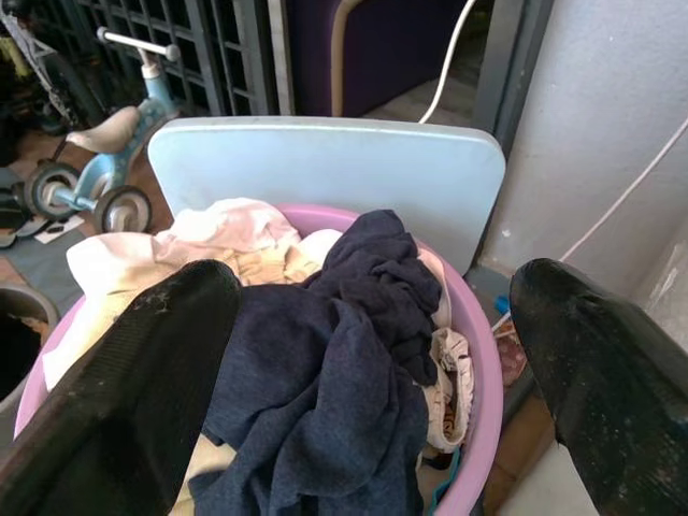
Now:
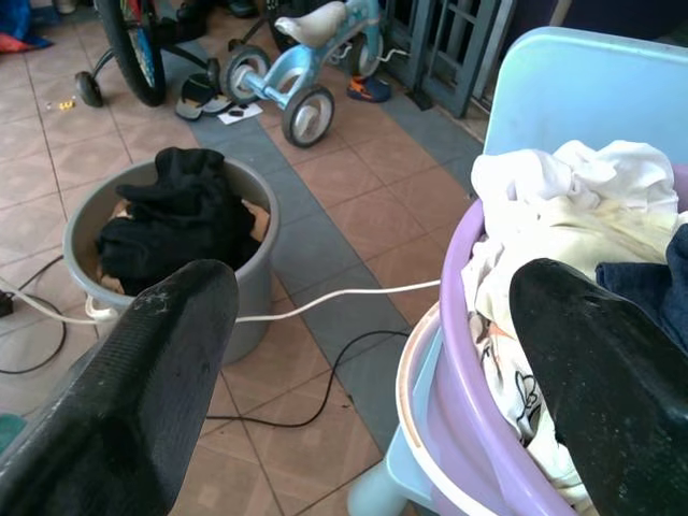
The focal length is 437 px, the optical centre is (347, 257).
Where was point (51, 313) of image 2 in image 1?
out of view
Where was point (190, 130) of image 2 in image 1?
[6, 258]
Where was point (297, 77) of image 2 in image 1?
[106, 183]
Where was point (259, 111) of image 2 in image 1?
[80, 222]
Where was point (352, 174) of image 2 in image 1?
hidden
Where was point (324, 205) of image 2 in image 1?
hidden
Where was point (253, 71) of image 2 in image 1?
[63, 186]
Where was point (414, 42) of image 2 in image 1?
hidden
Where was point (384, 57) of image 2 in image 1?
hidden
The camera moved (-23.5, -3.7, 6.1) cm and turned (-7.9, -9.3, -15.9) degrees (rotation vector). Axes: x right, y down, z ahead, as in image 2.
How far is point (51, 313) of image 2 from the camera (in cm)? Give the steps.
In image 1: out of view, so can't triangulate
Depth by eye: about 87.7 cm
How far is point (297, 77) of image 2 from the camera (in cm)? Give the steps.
In image 1: (106, 183)
Lens distortion: small
Corrected for the turn = (106, 183) rotated by (7.9, 9.3, 15.9) degrees = (219, 74)
Disparity in x = 219 - 297 = -78 px
Pixels from centre = 219 - 347 = -128 px
Depth = (focal length * move right - pixels from centre * move ahead) / disparity = (437 * (-23.5) - (-128) * 6.1) / (-78) = (-10269.5 - (-780.8)) / (-78) = -9488.7 / (-78) = 121.7 cm
